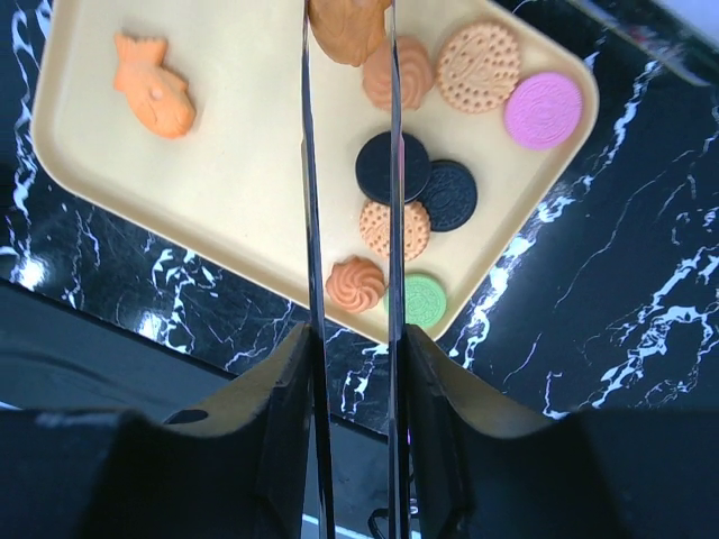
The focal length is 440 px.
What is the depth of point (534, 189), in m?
0.284
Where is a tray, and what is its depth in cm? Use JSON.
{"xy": [218, 190], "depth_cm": 29.8}
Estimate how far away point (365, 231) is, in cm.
29.4
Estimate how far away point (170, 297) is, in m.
0.338
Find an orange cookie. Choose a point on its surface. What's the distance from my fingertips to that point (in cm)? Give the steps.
Where the fingertips would meet: pixel (358, 331), depth ≈ 14.9 cm
Orange cookie: pixel (478, 64), depth ≈ 24.8 cm
Ahead = object depth - fingertip depth = 24.8 - 14.9 = 9.9 cm
Right of the fingertips ≈ 6.6 cm
Down from the fingertips ≈ -13.8 cm
Straight-line distance = √(ahead² + right² + down²) = √(9.9² + 6.6² + (-13.8)²) = 18.2 cm
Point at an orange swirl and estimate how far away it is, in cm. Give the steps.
Pixel: (355, 283)
Edge pixels: (332, 266), (377, 300)
Span in the image = √((377 - 332)² + (300 - 266)²) = 56 px
Actual span ≈ 4.0 cm
Depth = focal length · actual span / span in the image = 440 · 4.0 / 56 = 31.4 cm
